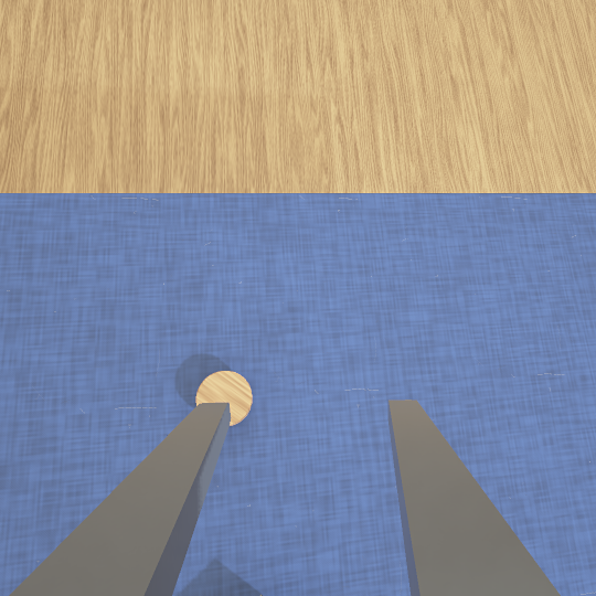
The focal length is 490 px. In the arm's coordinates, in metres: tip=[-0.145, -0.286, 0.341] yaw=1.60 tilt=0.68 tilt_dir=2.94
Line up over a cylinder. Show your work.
Cylinder: at (226, 392)
Going straight down, the gripper lands at: (274, 431)
Offset right in the image ≈ -0.034 m
Offset up in the image ≈ 0.026 m
Image right, in the arm's axes = (cos(yaw), sin(yaw)) = (cos(1.60), sin(1.60)) = (-0.029, 1.000)
Image up, in the arm's axes = (-sin(yaw), cos(yaw)) = (-1.000, -0.029)
Move = offset right × image right + offset up × image up = -0.034 × (-0.029, 1.000) + 0.026 × (-1.000, -0.029) = (-0.025, -0.035) m
Target = tip + move = (-0.145, -0.286) + (-0.025, -0.035) = (-0.170, -0.321) m
Length of the move = √((-0.025)² + (-0.035)²) = 0.043 m
Already lined up (within 0.02 m)? 0.043 ≥ 0.02, so no
